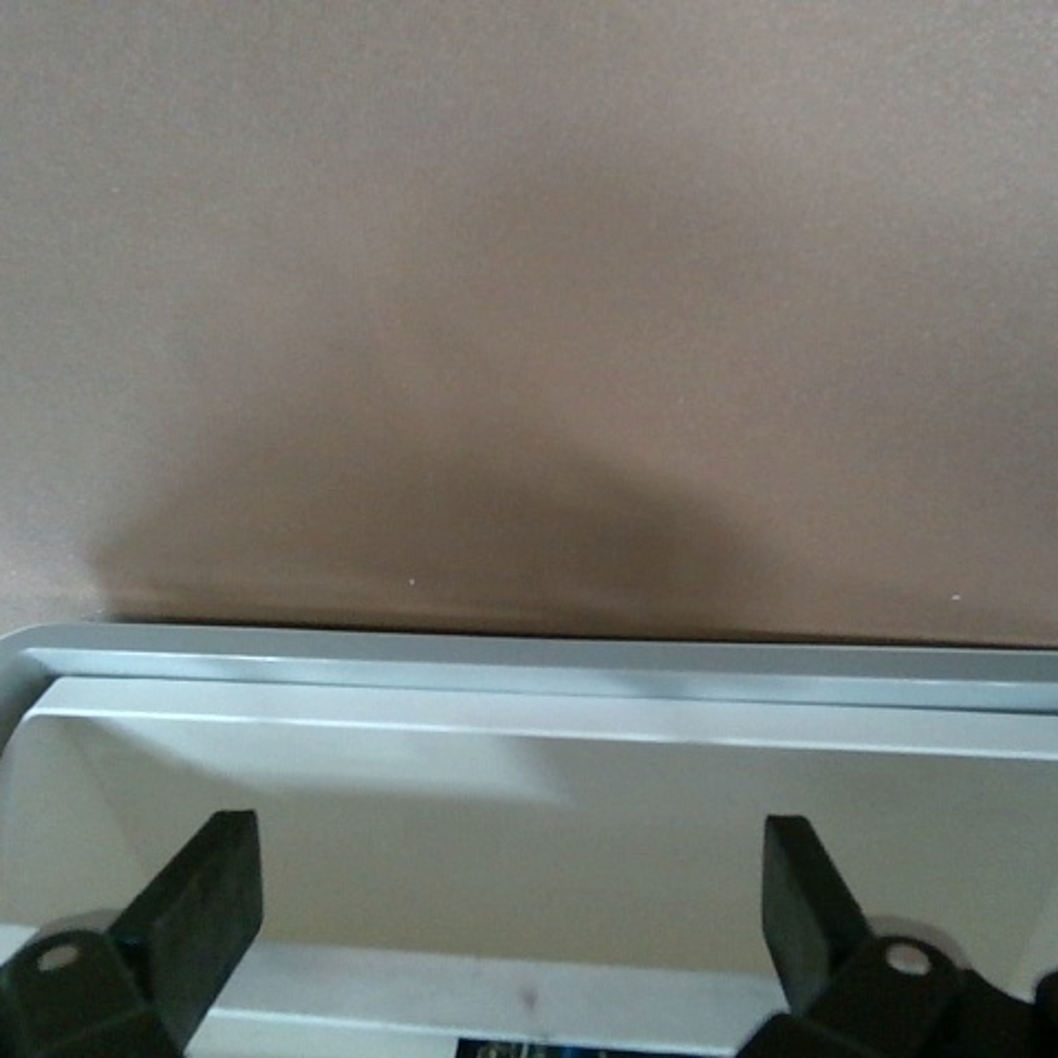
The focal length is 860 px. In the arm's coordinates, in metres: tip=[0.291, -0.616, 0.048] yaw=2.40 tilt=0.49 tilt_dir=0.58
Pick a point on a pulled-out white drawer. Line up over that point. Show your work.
Pulled-out white drawer: pixel (583, 662)
Going straight down, the gripper lands at: (535, 755)
Gap right in the picture ≈ 0.008 m
Gap up in the picture ≈ 0.013 m
Picture right, in the arm's axes = (cos(yaw), sin(yaw)) = (cos(2.40), sin(2.40)) = (-0.737, 0.675)
Picture up, in the arm's axes = (-sin(yaw), cos(yaw)) = (-0.675, -0.737)
Move = gap right * picture right + gap up * picture up = 0.008 * (-0.737, 0.675) + 0.013 * (-0.675, -0.737) = (-0.015, -0.004) m
New position = tip + move = (0.291, -0.616) + (-0.015, -0.004) = (0.276, -0.620) m
Distance to move = sqrt((-0.015)^2 + (-0.004)^2) = 0.016 m
Lined up before the move (within 0.02 m)? 0.016 < 0.02, so yes
